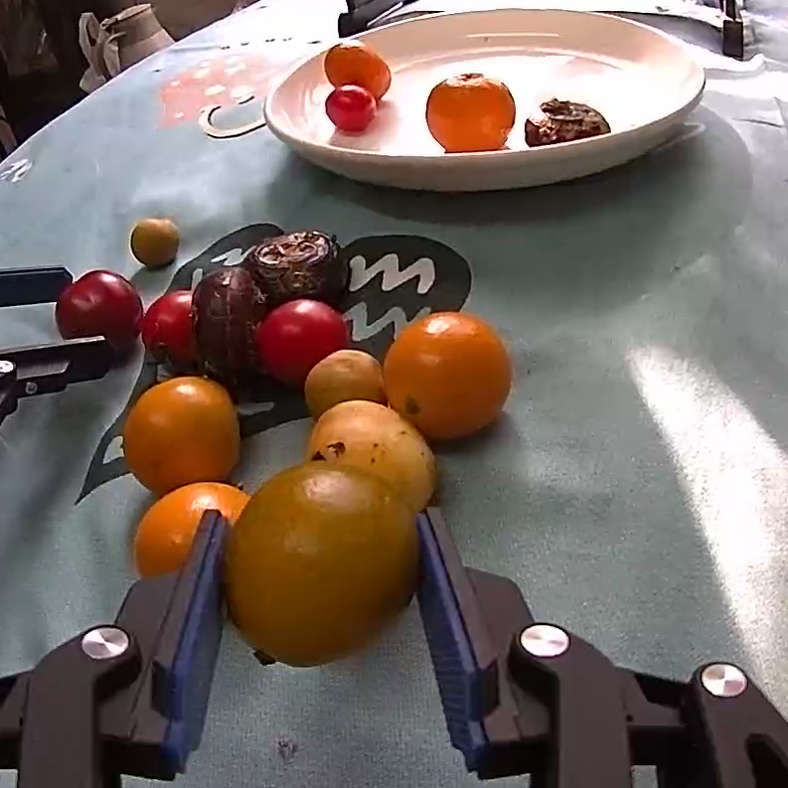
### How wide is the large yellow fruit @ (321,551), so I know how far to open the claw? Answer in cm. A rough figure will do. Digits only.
3

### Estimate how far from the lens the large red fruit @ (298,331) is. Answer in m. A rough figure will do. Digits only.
0.21

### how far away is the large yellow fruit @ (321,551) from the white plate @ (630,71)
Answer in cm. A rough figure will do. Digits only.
36

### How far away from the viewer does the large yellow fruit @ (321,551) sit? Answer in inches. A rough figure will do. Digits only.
4

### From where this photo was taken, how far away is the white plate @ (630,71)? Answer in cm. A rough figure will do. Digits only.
32

